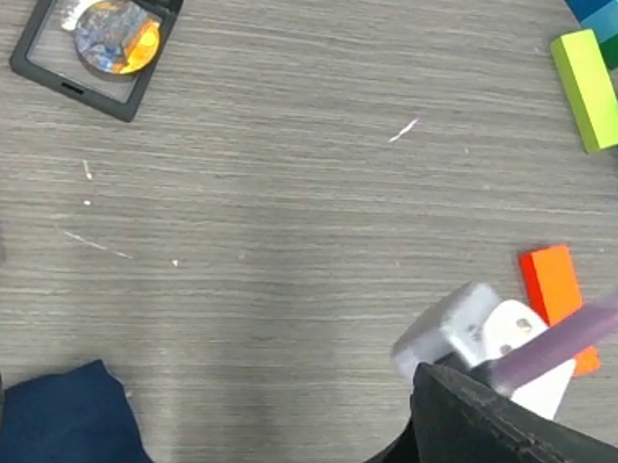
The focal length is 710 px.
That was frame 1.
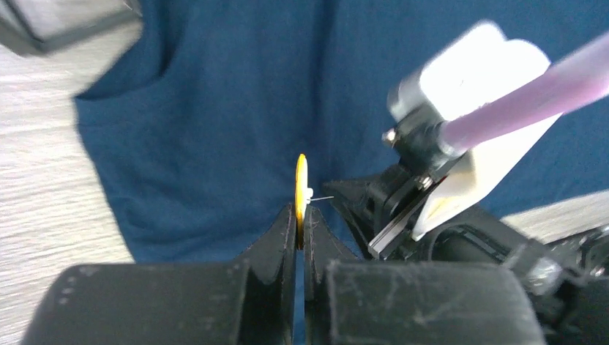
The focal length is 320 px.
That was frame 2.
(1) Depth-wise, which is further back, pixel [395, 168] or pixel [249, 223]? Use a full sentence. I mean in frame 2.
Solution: Of pixel [395, 168] and pixel [249, 223], the camera is farther from pixel [249, 223].
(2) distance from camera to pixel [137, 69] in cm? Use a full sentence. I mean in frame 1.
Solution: The distance from the camera to pixel [137, 69] comes out to 36.8 centimetres.
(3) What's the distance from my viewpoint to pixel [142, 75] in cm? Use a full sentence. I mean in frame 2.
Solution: Looking through the camera, pixel [142, 75] is about 19.8 centimetres away.
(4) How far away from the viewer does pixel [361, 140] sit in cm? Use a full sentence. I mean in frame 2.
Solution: The scene depth at pixel [361, 140] is 26.7 centimetres.
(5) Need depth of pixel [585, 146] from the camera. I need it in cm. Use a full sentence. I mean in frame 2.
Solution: Pixel [585, 146] is at a depth of 36.3 centimetres.
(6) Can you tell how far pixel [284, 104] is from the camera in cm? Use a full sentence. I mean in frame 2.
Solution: Pixel [284, 104] has a depth from the camera of 23.9 centimetres.
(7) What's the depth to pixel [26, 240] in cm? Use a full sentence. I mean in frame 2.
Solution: Pixel [26, 240] lies at roughly 20.7 centimetres from the camera.
